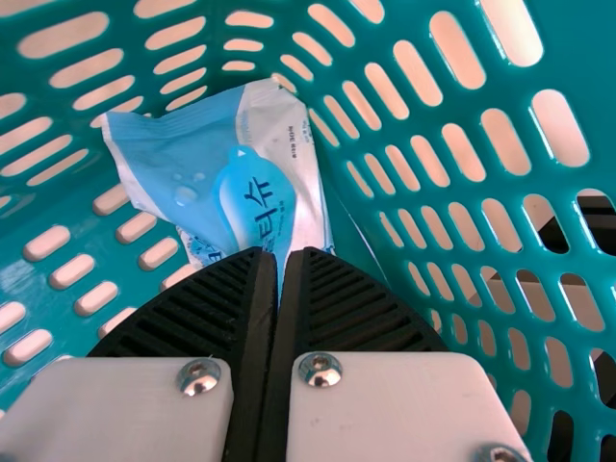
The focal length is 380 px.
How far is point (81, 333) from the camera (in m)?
0.189
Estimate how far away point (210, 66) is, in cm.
15.8
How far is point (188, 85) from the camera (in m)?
0.162
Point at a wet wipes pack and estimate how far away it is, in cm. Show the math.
Location: (223, 167)
Endpoints: (143, 210), (318, 173)
Span in pixels = √((318 − 143)² + (210 − 173)²) = 179 px
Real span ≈ 7.8 cm
Distance from the camera = focal length × real span / span in pixels = 380 × 7.8 / 179 = 16.6 cm
